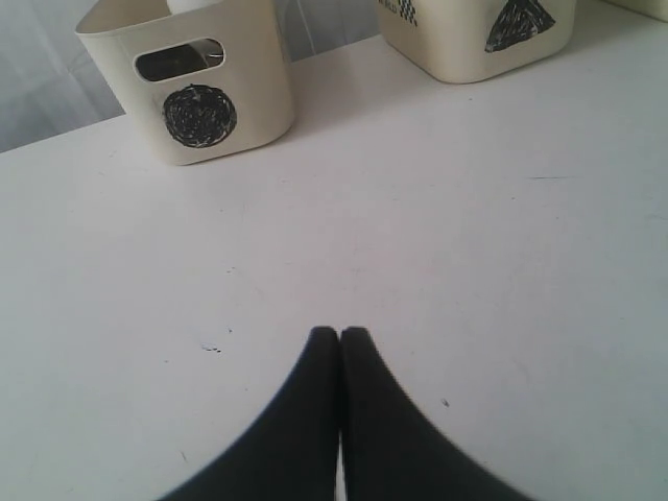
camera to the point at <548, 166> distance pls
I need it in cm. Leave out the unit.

38.7

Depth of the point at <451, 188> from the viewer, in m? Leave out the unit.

0.391

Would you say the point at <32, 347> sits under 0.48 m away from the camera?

yep

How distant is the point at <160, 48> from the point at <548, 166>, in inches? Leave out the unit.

12.7

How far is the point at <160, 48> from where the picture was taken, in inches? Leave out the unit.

16.8

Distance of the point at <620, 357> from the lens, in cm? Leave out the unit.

25.0

